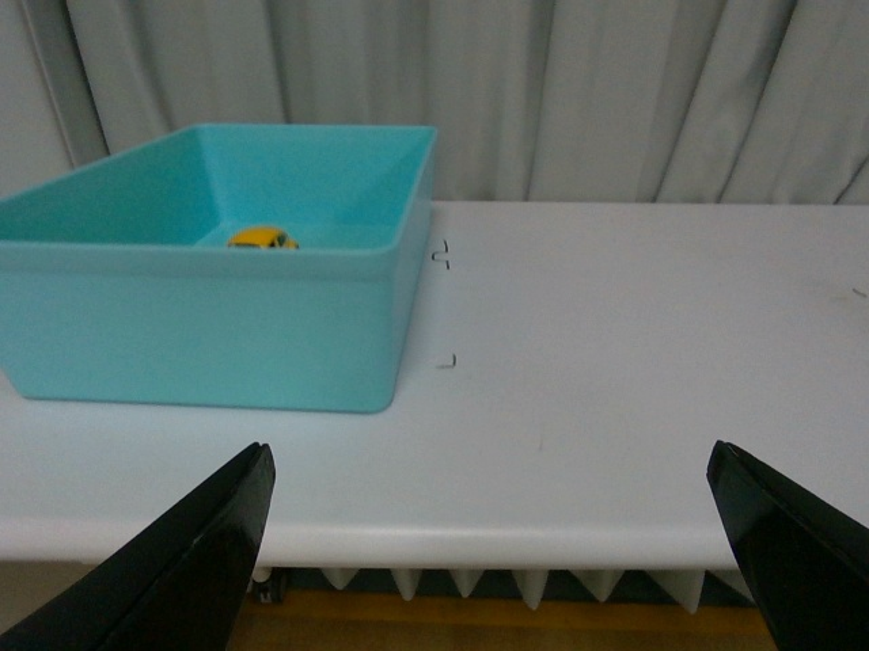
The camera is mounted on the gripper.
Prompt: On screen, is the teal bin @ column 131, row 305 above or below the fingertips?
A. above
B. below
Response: A

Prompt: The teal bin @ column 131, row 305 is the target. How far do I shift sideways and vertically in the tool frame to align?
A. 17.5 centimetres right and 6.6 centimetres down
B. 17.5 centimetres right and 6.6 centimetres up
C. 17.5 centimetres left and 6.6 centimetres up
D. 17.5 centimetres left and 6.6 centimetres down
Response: D

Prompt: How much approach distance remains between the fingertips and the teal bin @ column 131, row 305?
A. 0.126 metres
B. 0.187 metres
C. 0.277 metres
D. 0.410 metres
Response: B

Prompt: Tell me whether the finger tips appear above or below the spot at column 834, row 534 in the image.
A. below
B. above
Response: B

